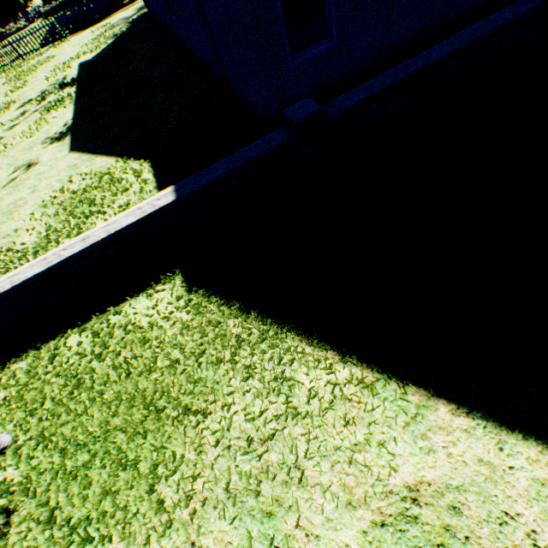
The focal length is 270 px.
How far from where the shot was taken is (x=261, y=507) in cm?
242

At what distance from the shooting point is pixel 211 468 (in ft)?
8.73

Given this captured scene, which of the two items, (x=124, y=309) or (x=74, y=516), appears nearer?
(x=74, y=516)

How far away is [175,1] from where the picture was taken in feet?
25.8

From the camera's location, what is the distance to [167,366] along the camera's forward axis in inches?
132

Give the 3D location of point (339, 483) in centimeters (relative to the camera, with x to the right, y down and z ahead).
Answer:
(56, 180, 236)

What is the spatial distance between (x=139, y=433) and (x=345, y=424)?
2215mm

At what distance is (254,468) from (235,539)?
1.72ft

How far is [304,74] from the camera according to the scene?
548 centimetres

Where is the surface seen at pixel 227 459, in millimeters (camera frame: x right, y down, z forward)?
(-458, 1821, 2691)

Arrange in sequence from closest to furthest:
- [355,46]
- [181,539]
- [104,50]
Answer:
[181,539]
[355,46]
[104,50]

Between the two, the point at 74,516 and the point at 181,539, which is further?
the point at 74,516

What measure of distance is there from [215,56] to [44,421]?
861 centimetres

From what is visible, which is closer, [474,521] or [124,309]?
[474,521]

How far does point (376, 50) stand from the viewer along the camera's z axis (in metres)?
5.73

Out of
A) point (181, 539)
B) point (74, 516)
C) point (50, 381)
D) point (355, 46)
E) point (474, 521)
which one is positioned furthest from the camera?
point (355, 46)

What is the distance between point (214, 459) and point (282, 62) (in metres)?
6.38

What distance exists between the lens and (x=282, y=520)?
2.33 m

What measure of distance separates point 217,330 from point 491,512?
295 centimetres

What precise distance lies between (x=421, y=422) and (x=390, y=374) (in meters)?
0.45

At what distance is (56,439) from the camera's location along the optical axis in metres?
3.21

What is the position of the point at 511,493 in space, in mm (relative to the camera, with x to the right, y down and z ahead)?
(1778, 1644, 2051)

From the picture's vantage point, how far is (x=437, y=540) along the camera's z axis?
2.03 m
